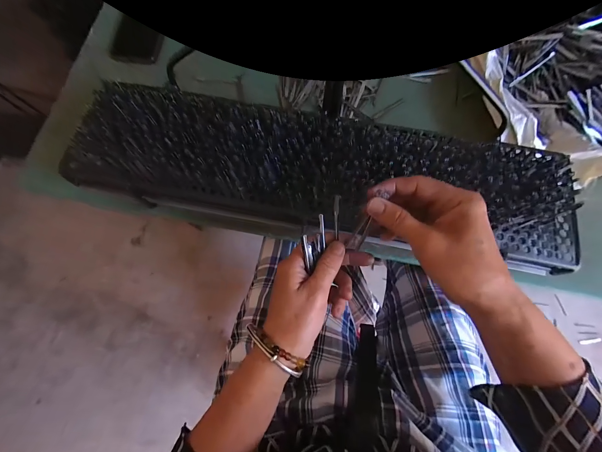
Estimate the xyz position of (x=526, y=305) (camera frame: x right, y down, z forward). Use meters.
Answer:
(0.160, 0.056, 0.189)

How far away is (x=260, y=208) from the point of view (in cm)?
30.7

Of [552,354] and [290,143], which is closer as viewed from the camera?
[552,354]

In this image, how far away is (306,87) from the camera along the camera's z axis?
0.42 meters

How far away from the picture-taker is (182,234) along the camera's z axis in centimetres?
111.0

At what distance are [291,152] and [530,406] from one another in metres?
0.31

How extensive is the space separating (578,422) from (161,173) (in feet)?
1.42

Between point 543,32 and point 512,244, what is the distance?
13.68 inches

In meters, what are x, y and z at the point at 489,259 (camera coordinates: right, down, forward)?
(0.137, 0.024, 0.194)

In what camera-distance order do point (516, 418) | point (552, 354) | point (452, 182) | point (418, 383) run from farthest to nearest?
point (418, 383)
point (452, 182)
point (516, 418)
point (552, 354)

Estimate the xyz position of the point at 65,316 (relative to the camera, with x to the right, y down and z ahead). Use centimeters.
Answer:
(-93.2, 35.7, 105.1)

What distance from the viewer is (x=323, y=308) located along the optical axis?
0.782ft

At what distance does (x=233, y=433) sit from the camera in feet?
0.70

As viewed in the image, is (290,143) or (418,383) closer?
(290,143)

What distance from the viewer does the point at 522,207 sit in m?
0.29

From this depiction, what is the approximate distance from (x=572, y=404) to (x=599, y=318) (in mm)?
1153

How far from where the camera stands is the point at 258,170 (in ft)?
0.98

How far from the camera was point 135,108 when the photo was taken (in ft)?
1.08

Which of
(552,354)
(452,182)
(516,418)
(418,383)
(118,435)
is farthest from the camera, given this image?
(118,435)

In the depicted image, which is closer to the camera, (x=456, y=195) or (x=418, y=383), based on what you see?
(x=456, y=195)

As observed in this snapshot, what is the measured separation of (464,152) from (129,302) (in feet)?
4.33

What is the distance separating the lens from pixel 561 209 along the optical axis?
0.30m

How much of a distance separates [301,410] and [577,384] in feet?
0.81
